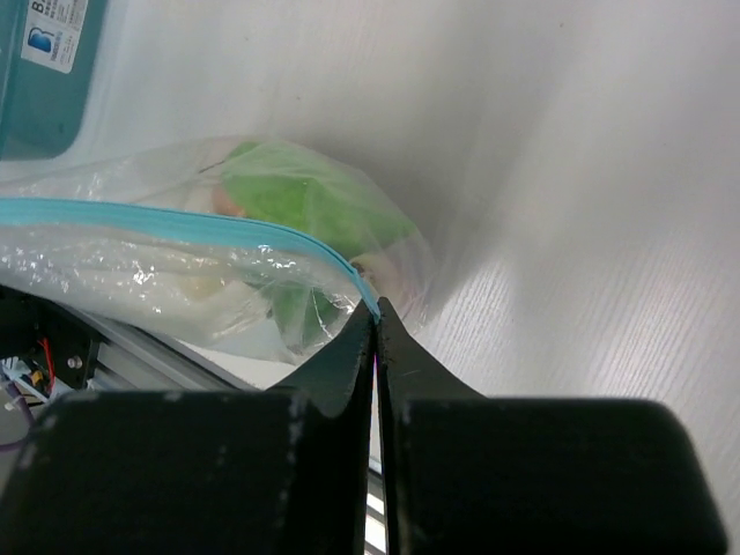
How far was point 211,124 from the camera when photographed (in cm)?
37.2

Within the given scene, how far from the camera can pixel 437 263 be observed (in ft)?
1.019

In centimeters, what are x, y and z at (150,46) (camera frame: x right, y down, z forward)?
(-19.3, -18.4, 38.4)

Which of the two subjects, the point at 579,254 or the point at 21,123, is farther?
the point at 21,123

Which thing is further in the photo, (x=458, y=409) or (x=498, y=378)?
(x=498, y=378)

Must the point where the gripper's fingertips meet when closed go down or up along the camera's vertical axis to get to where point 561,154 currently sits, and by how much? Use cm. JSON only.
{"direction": "up", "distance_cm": 8.3}

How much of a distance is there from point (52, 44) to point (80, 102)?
5.6 centimetres

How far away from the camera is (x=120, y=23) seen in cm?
38.6

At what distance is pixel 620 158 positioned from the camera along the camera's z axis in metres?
0.265

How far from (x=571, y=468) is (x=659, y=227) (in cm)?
28.1

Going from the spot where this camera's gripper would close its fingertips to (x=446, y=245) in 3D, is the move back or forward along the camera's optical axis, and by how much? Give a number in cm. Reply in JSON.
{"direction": "forward", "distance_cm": 15.8}

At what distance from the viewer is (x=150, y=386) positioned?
437mm

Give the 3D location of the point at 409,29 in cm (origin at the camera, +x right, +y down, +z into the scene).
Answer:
(2.5, -15.8, 30.5)

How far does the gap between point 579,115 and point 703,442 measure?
21.3 cm

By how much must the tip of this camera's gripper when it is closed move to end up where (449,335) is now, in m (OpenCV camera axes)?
(0.054, 0.035, 0.163)

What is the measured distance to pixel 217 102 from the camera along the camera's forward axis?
14.50 inches

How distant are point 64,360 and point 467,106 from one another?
47.3 centimetres

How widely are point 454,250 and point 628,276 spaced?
108 mm

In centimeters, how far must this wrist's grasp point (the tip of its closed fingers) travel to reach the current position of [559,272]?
17.9

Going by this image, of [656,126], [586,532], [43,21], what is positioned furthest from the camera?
[43,21]

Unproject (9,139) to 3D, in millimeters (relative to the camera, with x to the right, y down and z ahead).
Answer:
(-293, -96, 355)

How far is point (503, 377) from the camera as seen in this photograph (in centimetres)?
30.2

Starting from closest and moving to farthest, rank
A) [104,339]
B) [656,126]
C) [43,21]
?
[656,126]
[43,21]
[104,339]

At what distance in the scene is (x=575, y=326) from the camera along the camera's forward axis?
0.282 meters

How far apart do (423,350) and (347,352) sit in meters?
0.018

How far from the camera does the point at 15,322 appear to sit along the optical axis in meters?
0.441

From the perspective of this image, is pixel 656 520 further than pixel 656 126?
No
